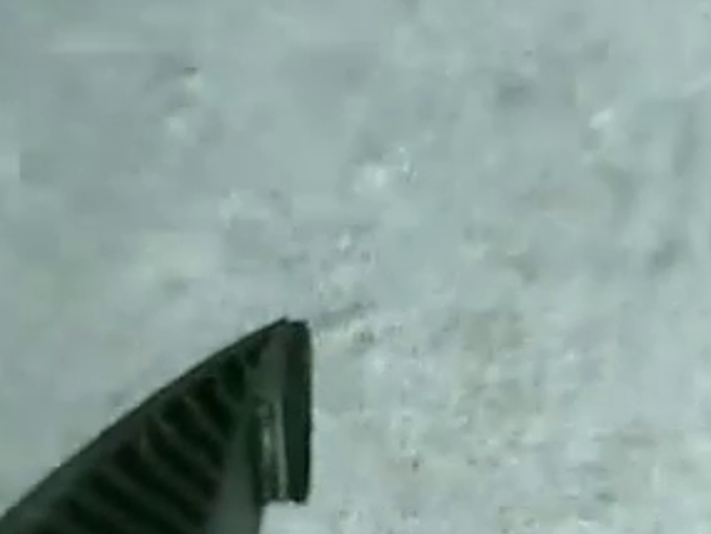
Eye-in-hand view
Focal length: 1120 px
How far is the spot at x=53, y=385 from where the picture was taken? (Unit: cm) around 25 cm
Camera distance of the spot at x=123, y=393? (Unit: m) around 0.25 m
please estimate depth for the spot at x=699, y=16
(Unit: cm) around 23 cm
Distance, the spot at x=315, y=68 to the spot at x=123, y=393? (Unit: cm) around 8 cm
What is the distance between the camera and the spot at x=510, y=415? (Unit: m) around 0.25 m
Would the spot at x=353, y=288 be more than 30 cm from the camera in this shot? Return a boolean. false
